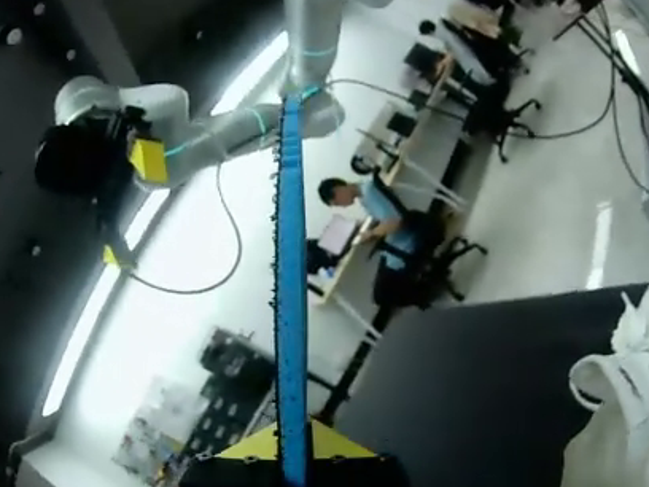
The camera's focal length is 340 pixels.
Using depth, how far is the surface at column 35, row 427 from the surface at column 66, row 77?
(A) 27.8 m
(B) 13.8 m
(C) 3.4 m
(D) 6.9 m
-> C
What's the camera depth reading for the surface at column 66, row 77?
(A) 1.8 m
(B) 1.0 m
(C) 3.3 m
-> A
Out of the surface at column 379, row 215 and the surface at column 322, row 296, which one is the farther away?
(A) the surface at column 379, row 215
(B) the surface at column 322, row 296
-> B
